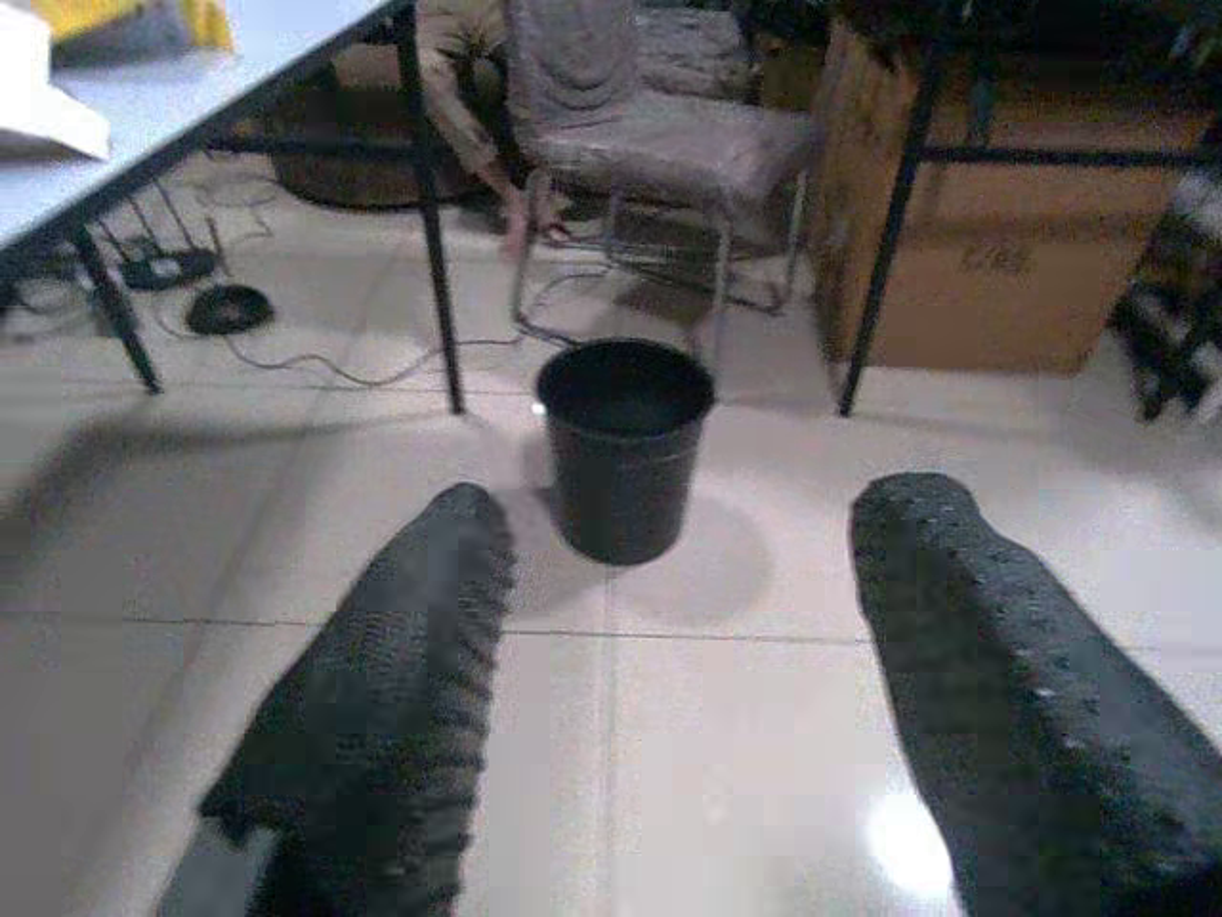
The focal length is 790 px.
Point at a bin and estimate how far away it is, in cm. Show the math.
Location: (623, 449)
Edge pixels: (549, 432), (693, 469)
Size in pixels = sqrt((693 - 549)**2 + (469 - 432)**2) = 149 px
True size ~ 19.8 cm
Depth = focal length * true size / size in pixels = 790 * 19.8 / 149 = 105.0 cm
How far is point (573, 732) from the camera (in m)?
0.94
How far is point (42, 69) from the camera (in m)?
0.48
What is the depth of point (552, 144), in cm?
133.6
